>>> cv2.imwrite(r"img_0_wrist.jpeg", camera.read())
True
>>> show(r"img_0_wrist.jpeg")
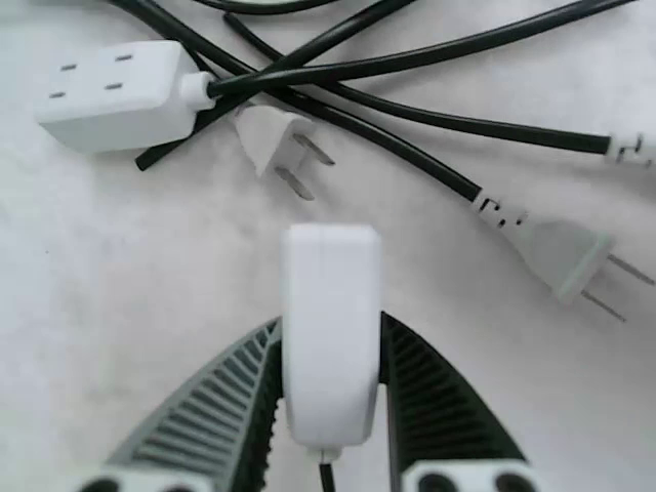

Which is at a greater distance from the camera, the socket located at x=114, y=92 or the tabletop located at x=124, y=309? tabletop
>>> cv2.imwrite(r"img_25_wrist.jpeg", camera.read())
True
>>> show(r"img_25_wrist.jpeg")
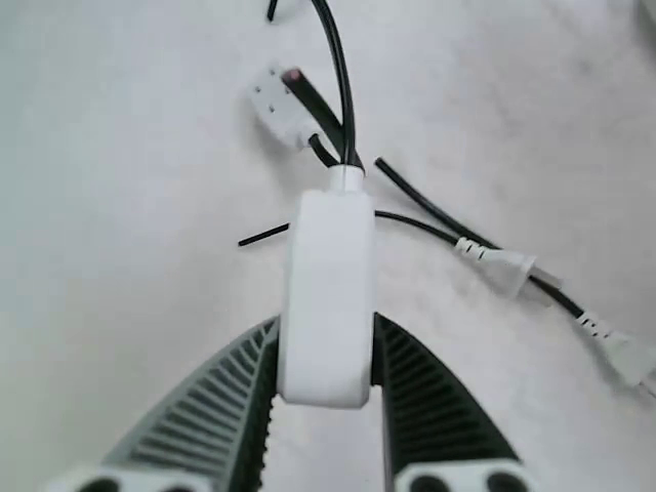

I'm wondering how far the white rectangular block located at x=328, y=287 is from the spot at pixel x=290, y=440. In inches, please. 7.7
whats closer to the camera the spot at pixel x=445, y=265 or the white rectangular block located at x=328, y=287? white rectangular block located at x=328, y=287
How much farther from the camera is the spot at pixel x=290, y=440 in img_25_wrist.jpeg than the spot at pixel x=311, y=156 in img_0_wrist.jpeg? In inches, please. 4.6
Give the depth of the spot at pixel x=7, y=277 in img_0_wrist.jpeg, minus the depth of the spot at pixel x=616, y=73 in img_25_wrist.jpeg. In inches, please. -1.3
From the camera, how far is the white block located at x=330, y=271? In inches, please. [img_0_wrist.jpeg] 4.0
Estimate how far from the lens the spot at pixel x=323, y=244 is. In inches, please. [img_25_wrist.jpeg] 4.6
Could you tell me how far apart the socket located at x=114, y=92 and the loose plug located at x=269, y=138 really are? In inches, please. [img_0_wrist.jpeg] 2.0
